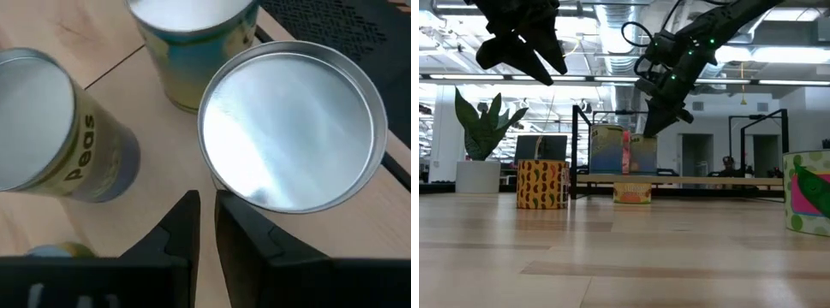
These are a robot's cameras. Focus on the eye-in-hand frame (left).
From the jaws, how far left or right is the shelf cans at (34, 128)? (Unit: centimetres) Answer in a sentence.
The sideways correction needed to align the end effector with the shelf cans at (34, 128) is 7.4 cm left.

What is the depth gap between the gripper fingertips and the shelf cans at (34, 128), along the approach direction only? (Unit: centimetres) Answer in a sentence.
The axial distance from the jaws to the shelf cans at (34, 128) is 1.5 cm.

